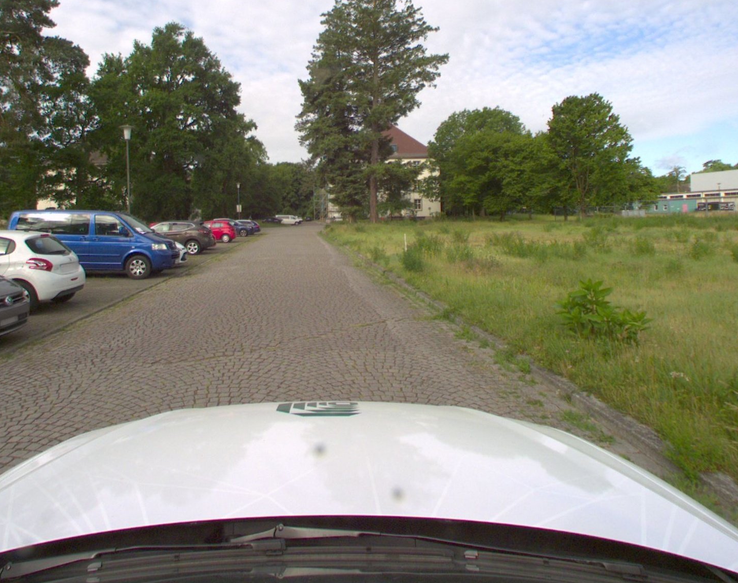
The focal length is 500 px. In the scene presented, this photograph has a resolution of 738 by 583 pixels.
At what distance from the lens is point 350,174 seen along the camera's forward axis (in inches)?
2139

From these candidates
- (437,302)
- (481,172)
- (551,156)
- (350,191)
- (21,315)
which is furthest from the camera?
(481,172)

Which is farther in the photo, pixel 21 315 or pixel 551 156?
pixel 551 156

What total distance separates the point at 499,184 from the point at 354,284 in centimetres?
5368

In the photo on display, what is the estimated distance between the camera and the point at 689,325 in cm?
645

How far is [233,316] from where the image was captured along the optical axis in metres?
7.71

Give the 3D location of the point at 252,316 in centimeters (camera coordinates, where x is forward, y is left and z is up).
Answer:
(757, 181, -38)

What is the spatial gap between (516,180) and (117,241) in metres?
48.2

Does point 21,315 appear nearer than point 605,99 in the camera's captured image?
Yes

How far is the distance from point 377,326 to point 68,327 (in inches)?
192

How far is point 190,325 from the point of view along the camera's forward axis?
7121 mm

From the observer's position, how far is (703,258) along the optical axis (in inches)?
539

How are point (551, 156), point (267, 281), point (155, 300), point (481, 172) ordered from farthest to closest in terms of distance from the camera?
point (481, 172), point (551, 156), point (267, 281), point (155, 300)

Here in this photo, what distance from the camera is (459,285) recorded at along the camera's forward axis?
9.51 meters

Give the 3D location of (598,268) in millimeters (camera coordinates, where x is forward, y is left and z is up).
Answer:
(11745, -4968, 562)

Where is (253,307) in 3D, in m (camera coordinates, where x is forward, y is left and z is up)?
(8.60, 2.04, -0.27)

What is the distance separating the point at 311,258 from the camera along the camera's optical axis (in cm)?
1883

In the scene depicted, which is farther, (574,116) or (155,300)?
(574,116)

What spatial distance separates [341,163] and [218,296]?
4561 centimetres

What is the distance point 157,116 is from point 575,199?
162ft

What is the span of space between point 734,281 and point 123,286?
13301 millimetres

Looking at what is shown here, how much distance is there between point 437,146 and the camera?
78691 mm

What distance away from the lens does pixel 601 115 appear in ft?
140
